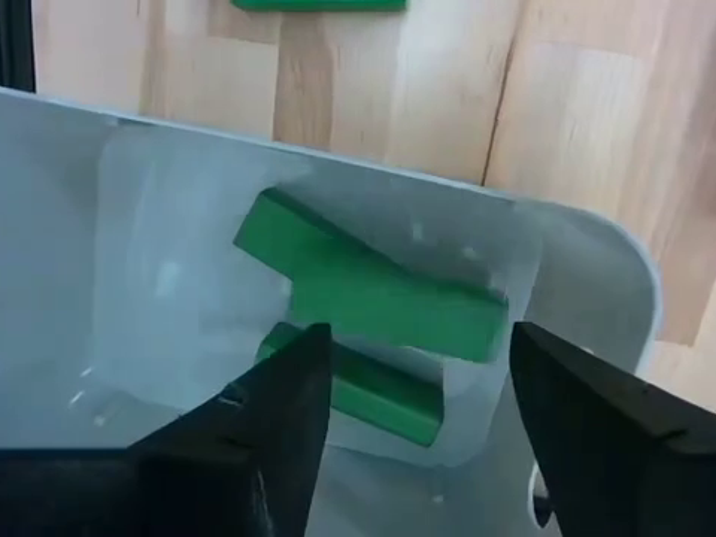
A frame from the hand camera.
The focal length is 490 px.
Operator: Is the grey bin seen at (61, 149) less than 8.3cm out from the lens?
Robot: No
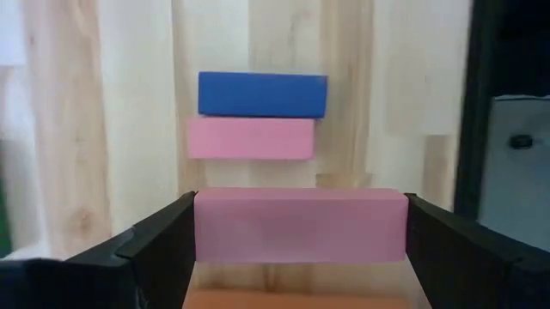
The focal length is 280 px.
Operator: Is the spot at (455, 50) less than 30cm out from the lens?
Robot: Yes
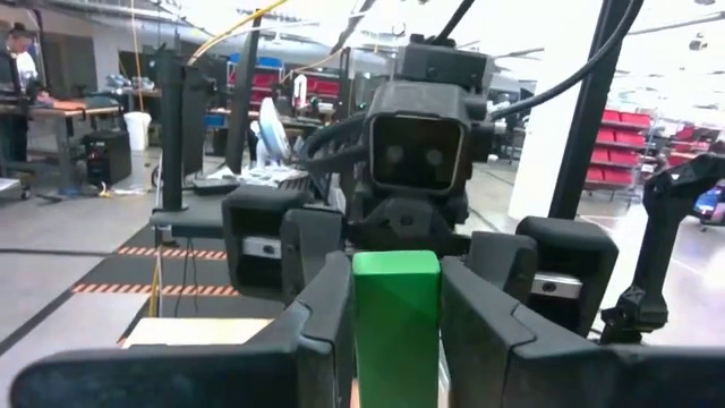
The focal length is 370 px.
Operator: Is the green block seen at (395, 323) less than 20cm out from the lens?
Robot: Yes
